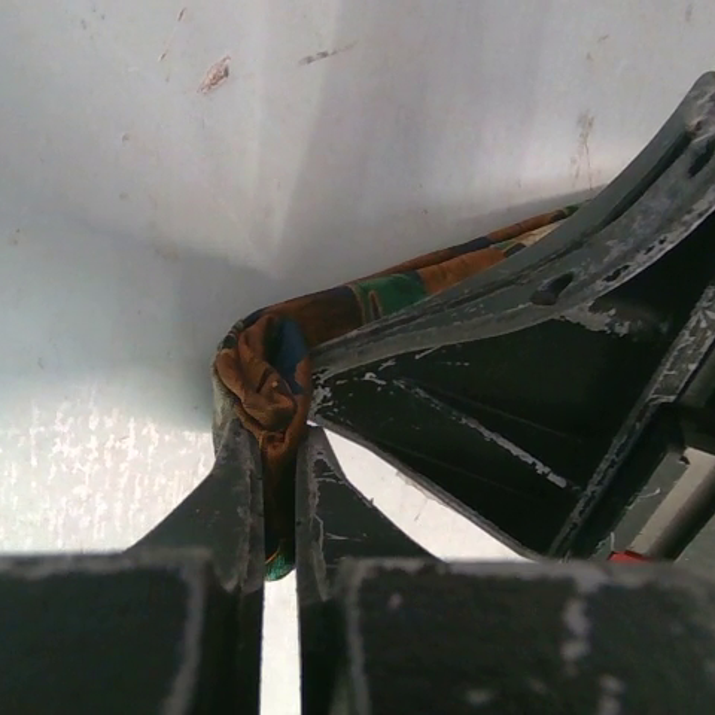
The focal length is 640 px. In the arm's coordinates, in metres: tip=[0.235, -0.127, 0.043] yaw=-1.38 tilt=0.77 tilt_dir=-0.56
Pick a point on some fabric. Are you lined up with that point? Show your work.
Fabric: at (262, 391)
Spot straight below the gripper: (212, 383)
Error right in the picture ≈ -0.007 m (as if seen from straight overhead; perspective puts the point's pixel right of the landing spot)
Error up in the picture ≈ 0.013 m
Picture right, in the arm's axes = (cos(yaw), sin(yaw)) = (cos(-1.38), sin(-1.38)) = (0.190, -0.982)
Picture up, in the arm's axes = (-sin(yaw), cos(yaw)) = (0.982, 0.190)
Move = error right * picture right + error up * picture up = -0.007 * (0.190, -0.982) + 0.013 * (0.982, 0.190) = (0.011, 0.009) m
Target = tip + move = (0.235, -0.127) + (0.011, 0.009) = (0.246, -0.118) m
Length of the move = sqrt(0.011^2 + 0.009^2) = 0.014 m
Lined up (within 0.02 m)? 0.014 < 0.02, so yes
